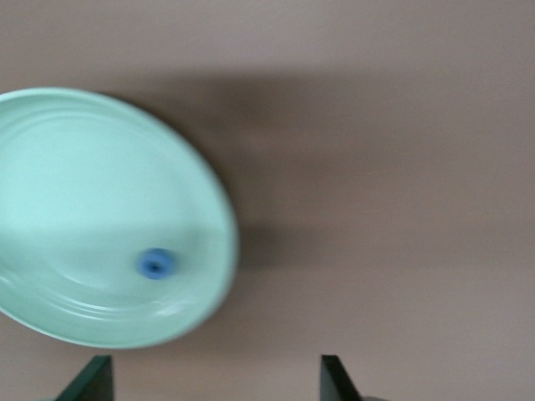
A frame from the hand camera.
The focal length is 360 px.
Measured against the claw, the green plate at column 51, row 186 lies left.
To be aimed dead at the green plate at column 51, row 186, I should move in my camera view up.
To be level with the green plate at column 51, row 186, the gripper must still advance eighty-seven millimetres.
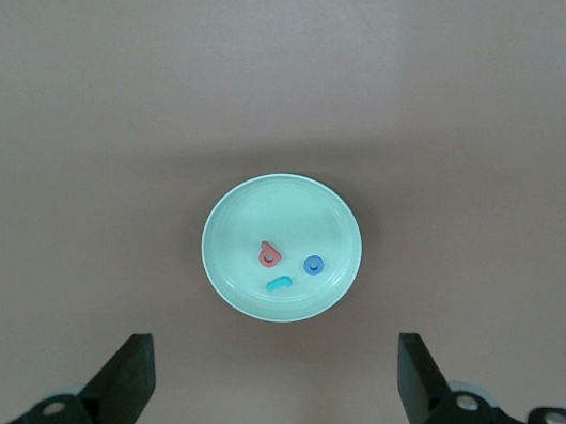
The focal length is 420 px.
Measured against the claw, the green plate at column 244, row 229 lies left.
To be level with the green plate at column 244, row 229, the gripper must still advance three hundred sixty-three millimetres.
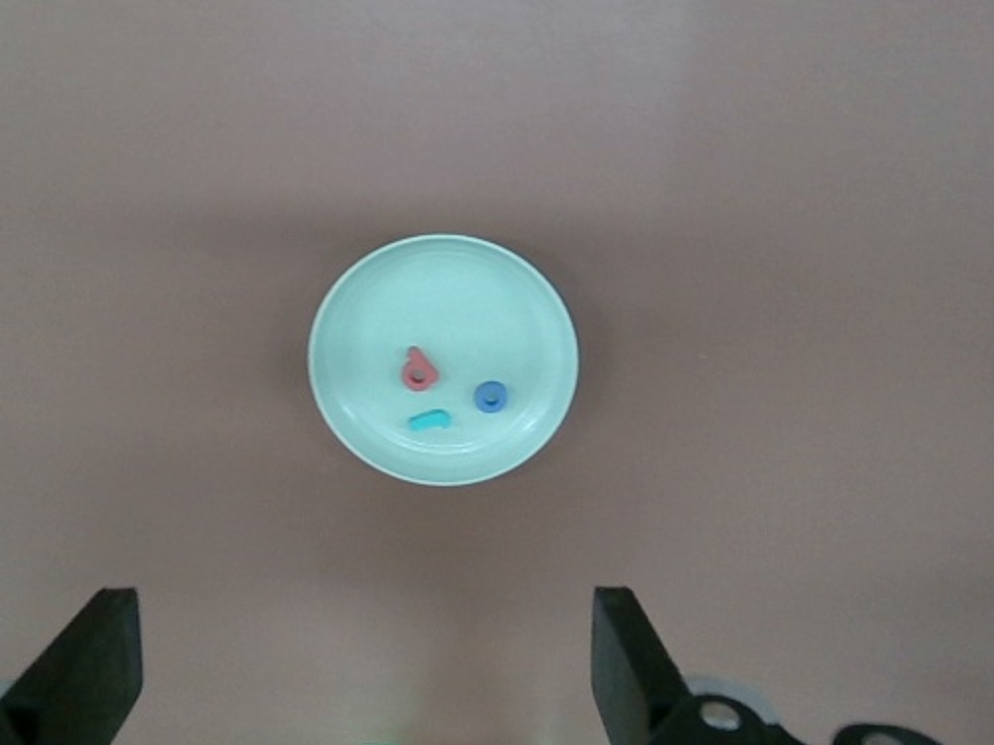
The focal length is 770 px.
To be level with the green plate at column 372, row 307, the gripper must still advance four hundred nineteen millimetres.
